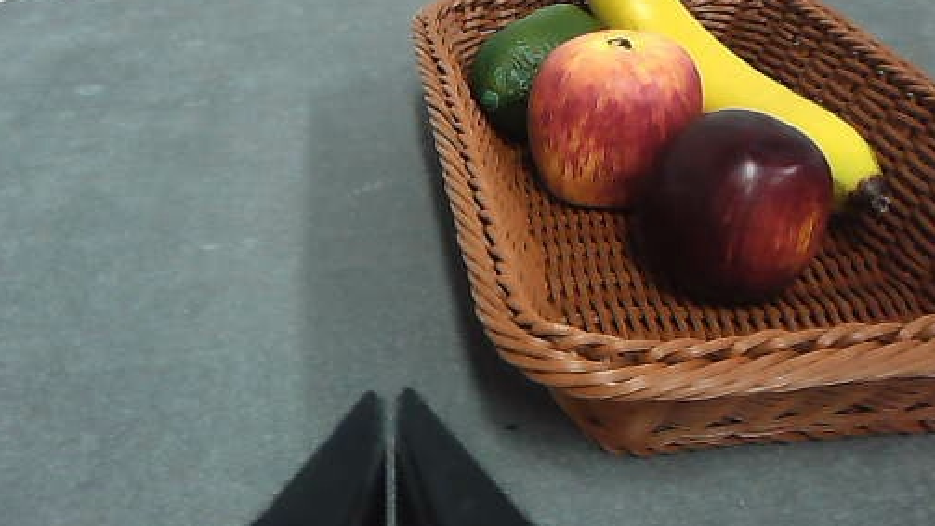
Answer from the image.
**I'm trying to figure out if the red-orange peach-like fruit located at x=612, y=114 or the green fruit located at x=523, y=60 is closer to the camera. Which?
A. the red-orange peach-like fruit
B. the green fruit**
A.

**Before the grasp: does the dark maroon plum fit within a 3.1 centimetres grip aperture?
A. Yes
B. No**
B.

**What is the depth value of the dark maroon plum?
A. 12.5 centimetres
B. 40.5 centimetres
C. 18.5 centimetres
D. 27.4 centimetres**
D.

